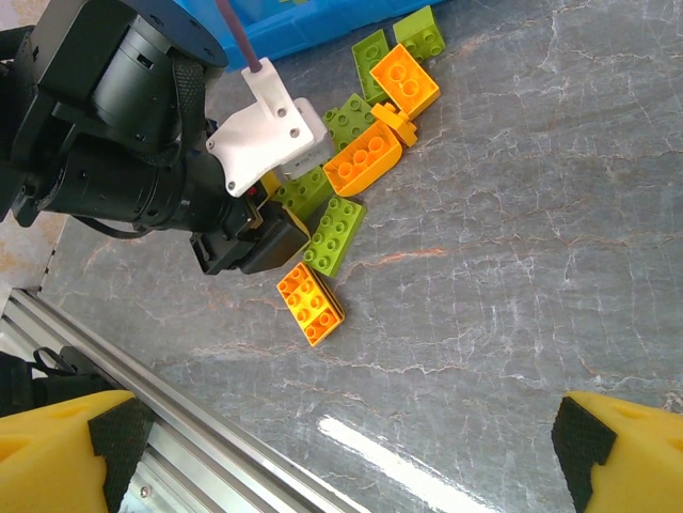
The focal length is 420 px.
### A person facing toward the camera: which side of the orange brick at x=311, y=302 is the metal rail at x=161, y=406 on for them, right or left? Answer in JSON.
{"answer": "right"}

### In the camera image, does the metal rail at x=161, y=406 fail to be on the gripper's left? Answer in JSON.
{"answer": "no"}

